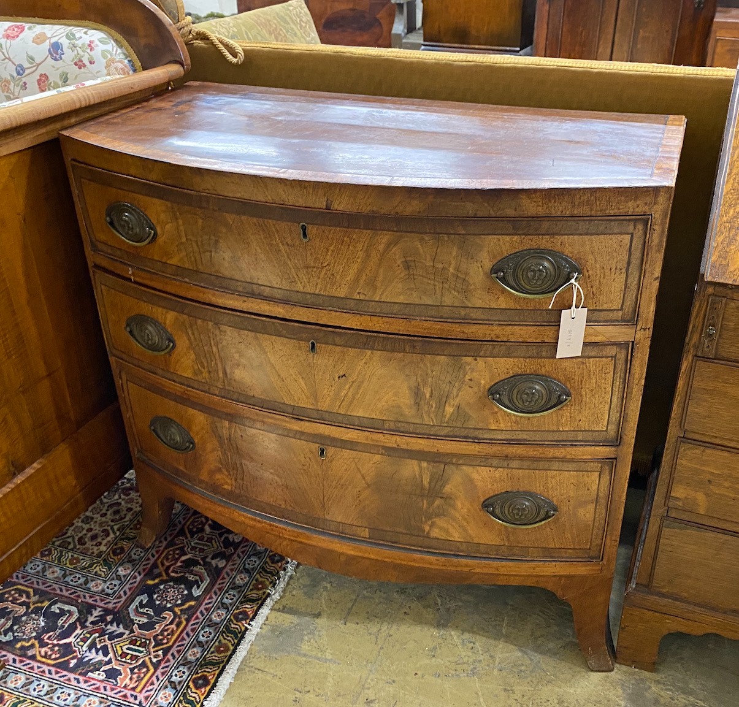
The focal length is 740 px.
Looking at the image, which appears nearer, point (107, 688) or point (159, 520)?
point (107, 688)

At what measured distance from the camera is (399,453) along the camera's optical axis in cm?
116

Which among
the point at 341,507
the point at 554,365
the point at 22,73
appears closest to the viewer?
the point at 554,365

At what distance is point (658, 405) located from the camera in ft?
5.16

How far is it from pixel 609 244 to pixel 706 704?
84 centimetres

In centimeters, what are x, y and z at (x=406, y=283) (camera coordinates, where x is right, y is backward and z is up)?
(5, -100, 9)

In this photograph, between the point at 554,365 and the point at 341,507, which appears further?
the point at 341,507

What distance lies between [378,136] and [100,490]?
920mm

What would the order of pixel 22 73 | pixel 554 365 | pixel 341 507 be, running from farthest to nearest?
pixel 22 73 → pixel 341 507 → pixel 554 365

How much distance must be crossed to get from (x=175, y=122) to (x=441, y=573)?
867 millimetres

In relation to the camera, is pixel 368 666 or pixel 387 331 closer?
pixel 387 331

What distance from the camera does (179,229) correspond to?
109 cm

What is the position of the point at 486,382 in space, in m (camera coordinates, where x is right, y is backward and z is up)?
(0.17, -1.06, -0.04)

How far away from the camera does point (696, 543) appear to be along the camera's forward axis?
114 cm

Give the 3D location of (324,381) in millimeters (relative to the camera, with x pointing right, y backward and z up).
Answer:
(-68, -1120, -42)

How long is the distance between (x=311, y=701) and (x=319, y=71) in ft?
3.86

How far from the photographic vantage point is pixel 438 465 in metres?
1.15

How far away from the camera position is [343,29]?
4.06 meters

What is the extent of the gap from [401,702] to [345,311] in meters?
0.70

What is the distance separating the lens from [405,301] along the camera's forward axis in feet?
3.33

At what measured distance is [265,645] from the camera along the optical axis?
138cm

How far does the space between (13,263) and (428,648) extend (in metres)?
0.99

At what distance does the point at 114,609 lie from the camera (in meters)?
1.45
